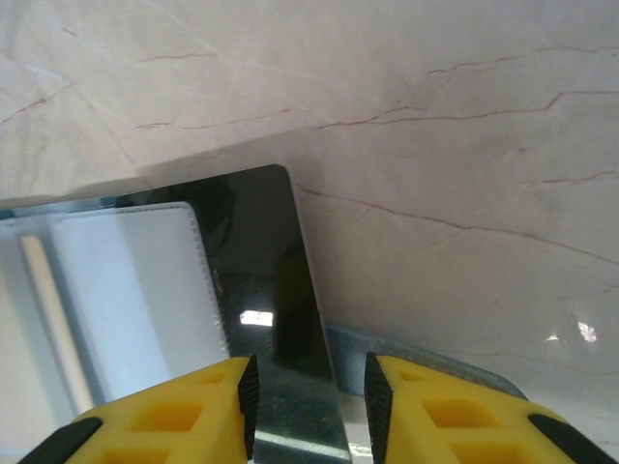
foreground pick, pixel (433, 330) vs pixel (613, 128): Pixel (613, 128)
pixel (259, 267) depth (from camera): 10.2 centimetres
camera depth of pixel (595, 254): 8.0 centimetres
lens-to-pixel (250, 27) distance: 9.0 centimetres
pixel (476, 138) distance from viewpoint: 8.2 centimetres
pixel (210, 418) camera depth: 6.3 centimetres
